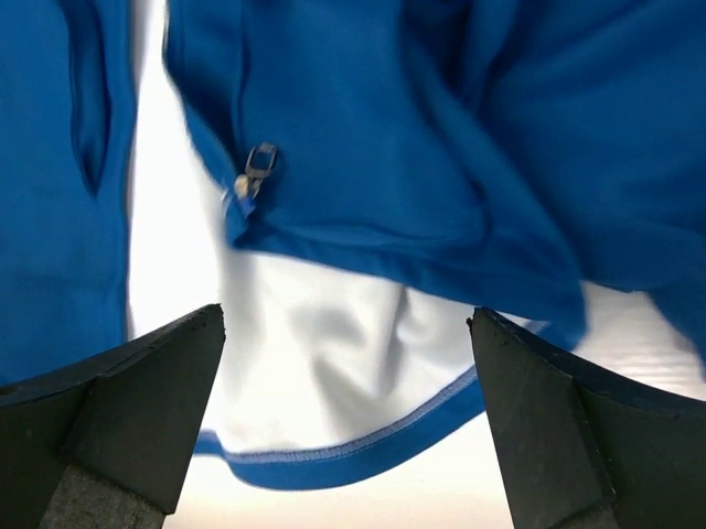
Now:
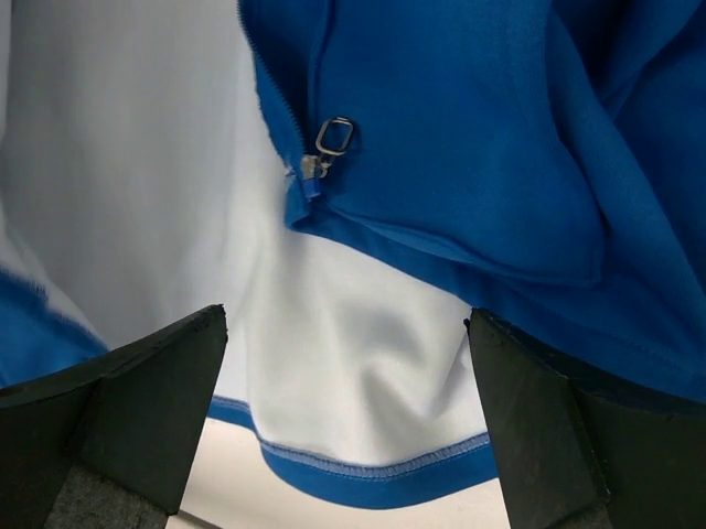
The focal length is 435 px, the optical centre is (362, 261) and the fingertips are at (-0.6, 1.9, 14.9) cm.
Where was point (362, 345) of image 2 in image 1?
[310, 341]
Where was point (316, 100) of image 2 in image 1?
[241, 132]
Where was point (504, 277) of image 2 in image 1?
[415, 248]
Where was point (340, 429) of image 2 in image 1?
[301, 420]
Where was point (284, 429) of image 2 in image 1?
[249, 436]
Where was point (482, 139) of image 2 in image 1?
[380, 141]
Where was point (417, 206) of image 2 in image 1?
[338, 205]
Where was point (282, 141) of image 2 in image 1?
[217, 169]
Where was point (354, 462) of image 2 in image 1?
[318, 446]
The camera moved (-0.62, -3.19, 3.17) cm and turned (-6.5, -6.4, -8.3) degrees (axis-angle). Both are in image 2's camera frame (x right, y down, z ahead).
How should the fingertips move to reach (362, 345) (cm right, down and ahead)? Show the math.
Same point in image 1: (310, 341)
Lens distortion: small
With the camera's turn undone = (310, 341) rotated by (6.5, 6.4, 8.3) degrees = (352, 286)
Disparity in y = 286 - 345 = -59 px
Pixels from centre = 286 - 261 = 25 px
Depth = (focal length * move down - pixels from centre * move ahead) / disparity = (435 * (-3.19) - 25 * 3.17) / (-59) = (-1387.65 - 79.25) / (-59) = -1466.9 / (-59) = 24.9 cm
Right of the camera = (x - centre x) * depth / focal length = (362 - 362) * 24.9 / 435 = 0.0 cm
Down from the camera = (y - centre y) * depth / focal length = (345 - 261) * 24.9 / 435 = 4.8 cm
Offset = (right, down, depth) - fingertips = (0.0, 4.8, 24.9) - (-0.6, 1.9, 14.9) = (0.6, 2.9, 10.0) cm
Between the fingers? no
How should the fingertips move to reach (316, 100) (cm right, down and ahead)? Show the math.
Same point in image 1: (241, 132)
Lens distortion: small
With the camera's turn undone = (241, 132) rotated by (6.5, 6.4, 8.3) degrees = (312, 67)
Disparity in y = 67 - 100 = -33 px
Pixels from centre = 67 - 261 = -194 px
Depth = (focal length * move down - pixels from centre * move ahead) / disparity = (435 * (-3.19) - (-194) * 3.17) / (-33) = (-1387.65 - (-614.98)) / (-33) = -772.67 / (-33) = 23.4 cm
Right of the camera = (x - centre x) * depth / focal length = (316 - 362) * 23.4 / 435 = -2.5 cm
Down from the camera = (y - centre y) * depth / focal length = (100 - 261) * 23.4 / 435 = -8.7 cm
Offset = (right, down, depth) - fingertips = (-2.5, -8.7, 23.4) - (-0.6, 1.9, 14.9) = (-1.9, -10.6, 8.5) cm
Between the fingers? no
